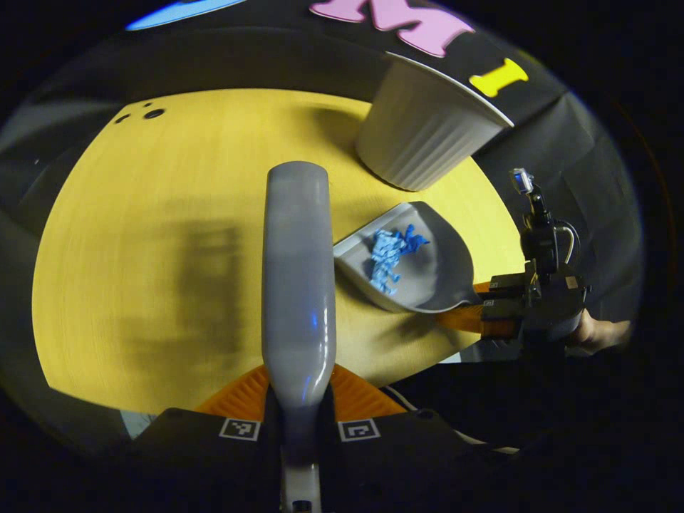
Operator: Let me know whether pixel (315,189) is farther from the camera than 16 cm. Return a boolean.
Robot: False
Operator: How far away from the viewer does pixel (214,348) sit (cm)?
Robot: It's roughly 19.8 cm from the lens.
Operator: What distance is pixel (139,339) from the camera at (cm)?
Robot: Maybe 16.6 cm.
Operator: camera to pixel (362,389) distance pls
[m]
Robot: I'd estimate 0.101 m.
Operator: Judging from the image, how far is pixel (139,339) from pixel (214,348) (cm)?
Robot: approx 9.8 cm
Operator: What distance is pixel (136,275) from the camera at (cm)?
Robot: Looks like 19.1 cm.
